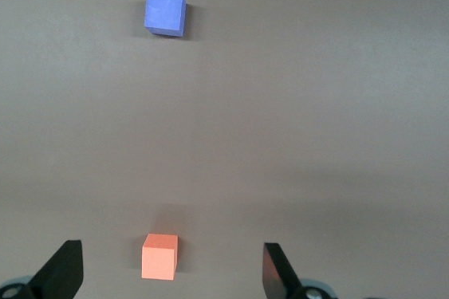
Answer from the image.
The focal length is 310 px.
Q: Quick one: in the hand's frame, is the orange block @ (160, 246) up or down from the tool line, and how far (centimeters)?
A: In the tool frame, the vertical correction needed to align with the orange block @ (160, 246) is 19.7 centimetres down.
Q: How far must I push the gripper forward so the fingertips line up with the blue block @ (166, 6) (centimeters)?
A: 37.3 centimetres more.
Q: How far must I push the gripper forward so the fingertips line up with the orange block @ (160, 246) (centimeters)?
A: 39.9 centimetres more.
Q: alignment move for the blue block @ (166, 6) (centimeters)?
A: 3.4 centimetres to the left and 23.1 centimetres up should do it.
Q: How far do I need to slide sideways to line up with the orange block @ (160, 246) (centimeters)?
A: 5.2 centimetres to the left, roughly.
